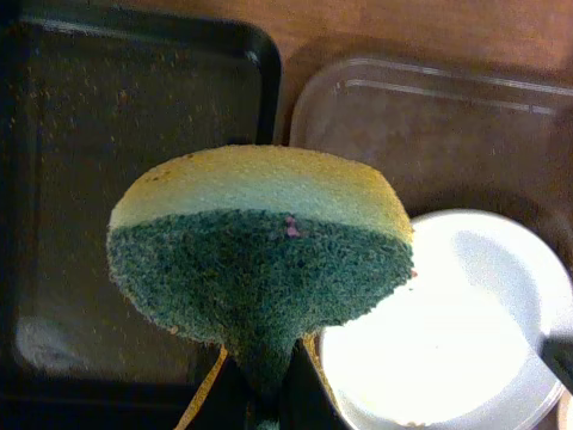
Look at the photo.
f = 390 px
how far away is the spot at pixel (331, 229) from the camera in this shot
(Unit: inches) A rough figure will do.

That's 3 in.

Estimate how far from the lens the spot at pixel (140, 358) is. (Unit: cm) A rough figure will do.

It's 27 cm away.

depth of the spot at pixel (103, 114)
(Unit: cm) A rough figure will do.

About 25 cm from the camera.

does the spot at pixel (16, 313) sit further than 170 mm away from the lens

Yes

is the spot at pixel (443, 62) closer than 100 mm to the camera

No

